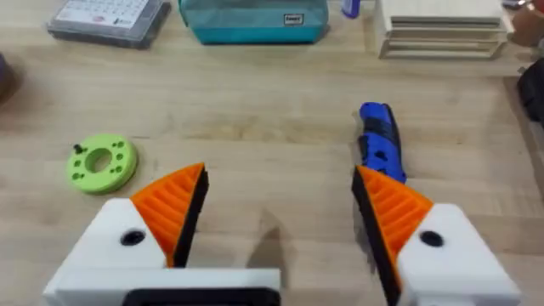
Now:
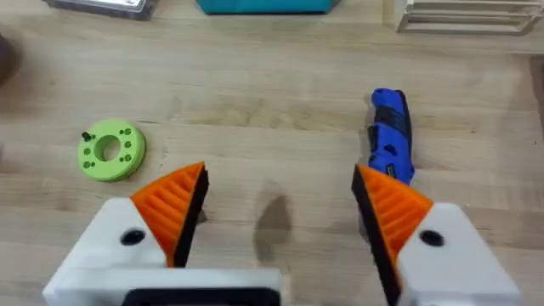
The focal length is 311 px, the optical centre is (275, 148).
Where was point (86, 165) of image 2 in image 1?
[75, 176]
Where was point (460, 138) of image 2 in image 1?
[447, 149]
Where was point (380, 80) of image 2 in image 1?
[366, 98]
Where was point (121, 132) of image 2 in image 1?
[113, 145]
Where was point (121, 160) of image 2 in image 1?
[111, 171]
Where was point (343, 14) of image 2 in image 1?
[329, 44]
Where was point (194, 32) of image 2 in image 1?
[191, 59]
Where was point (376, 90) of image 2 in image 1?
[364, 104]
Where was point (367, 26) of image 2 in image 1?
[352, 53]
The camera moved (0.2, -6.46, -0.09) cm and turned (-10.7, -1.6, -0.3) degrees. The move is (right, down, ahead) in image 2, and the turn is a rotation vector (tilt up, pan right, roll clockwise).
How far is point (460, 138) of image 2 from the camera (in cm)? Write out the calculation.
In image 1: (447, 149)
Lens distortion: small
Without the rotation = (447, 149) rotated by (10.7, 1.6, 0.3) degrees = (462, 91)
Parallax in y = 91 − 138 = -47 px
Pixels from centre = 91 − 148 = -57 px
Depth = (focal length × move down − pixels from centre × move ahead) ÷ parallax = (311 × (-6.46) − (-57) × (-0.09)) ÷ (-47) = (-2009.06 − 5.13) ÷ (-47) = -2014.19 ÷ (-47) = 42.9 cm
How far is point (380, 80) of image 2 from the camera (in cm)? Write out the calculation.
In image 1: (366, 98)
Lens distortion: small
Without the rotation = (366, 98) rotated by (10.7, 1.6, 0.3) degrees = (381, 36)
Parallax in y = 36 − 80 = -44 px
Pixels from centre = 36 − 148 = -112 px
Depth = (focal length × move down − pixels from centre × move ahead) ÷ parallax = (311 × (-6.46) − (-112) × (-0.09)) ÷ (-44) = (-2009.06 − 10.08) ÷ (-44) = -2019.14 ÷ (-44) = 45.9 cm
